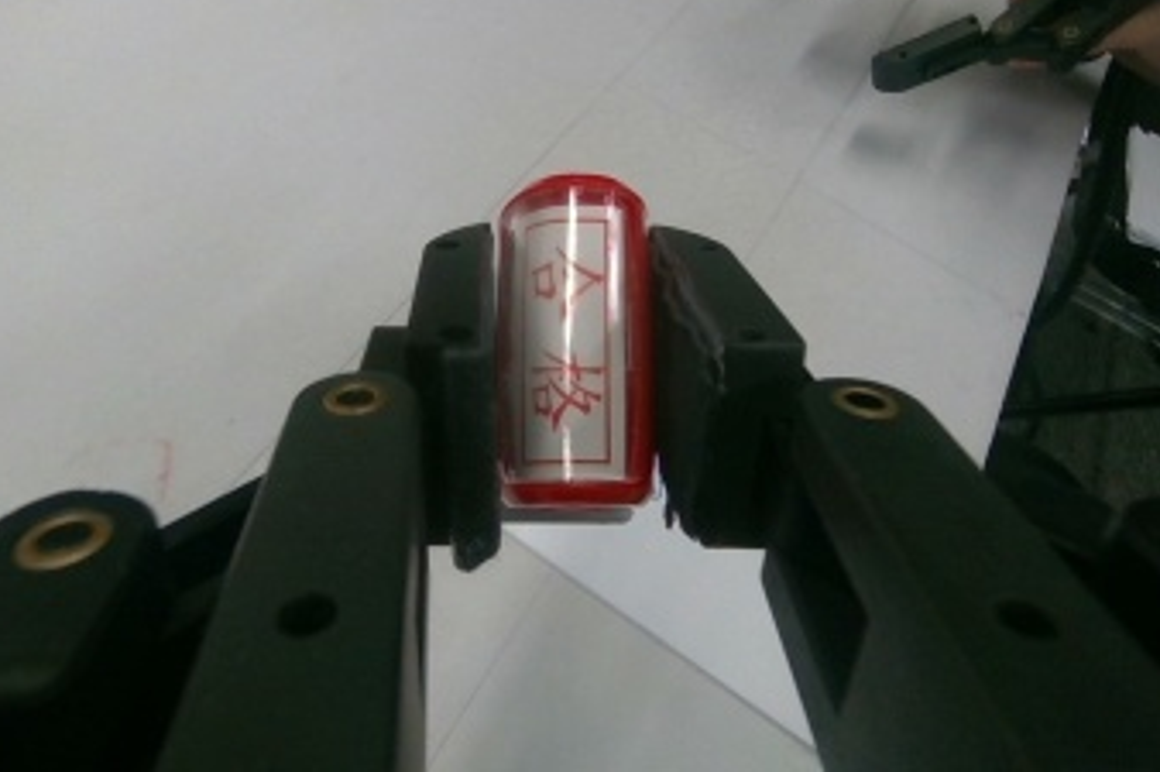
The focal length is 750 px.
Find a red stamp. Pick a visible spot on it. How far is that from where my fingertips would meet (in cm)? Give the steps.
Where the fingertips would meet: at (551, 328), depth: about 10.8 cm
Red stamp: at (574, 348), depth: about 10.4 cm
Forward = object depth - fingertip depth = 10.4 - 10.8 = -0.4 cm
Right of the fingertips: about 0.3 cm
Down from the fingertips: about 0.3 cm
Distance = sqrt(forward^2 + right^2 + down^2) = sqrt((-0.4)^2 + 0.3^2 + 0.3^2) = 0.6 cm
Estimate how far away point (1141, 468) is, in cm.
112.5
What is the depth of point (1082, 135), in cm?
38.0
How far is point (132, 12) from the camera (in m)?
0.313
